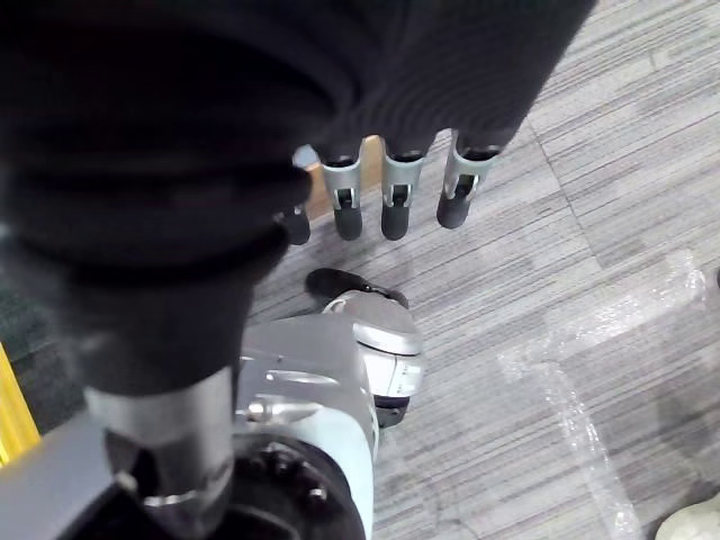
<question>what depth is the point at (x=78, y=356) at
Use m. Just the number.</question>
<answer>0.061</answer>
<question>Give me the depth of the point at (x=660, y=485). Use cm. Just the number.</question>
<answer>60.3</answer>
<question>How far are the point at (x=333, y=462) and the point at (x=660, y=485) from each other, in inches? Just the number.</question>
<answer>29.5</answer>
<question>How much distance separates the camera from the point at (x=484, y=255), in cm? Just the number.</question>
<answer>60.8</answer>
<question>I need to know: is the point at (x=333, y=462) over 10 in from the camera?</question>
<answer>no</answer>
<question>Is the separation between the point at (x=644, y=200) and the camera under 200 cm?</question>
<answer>yes</answer>
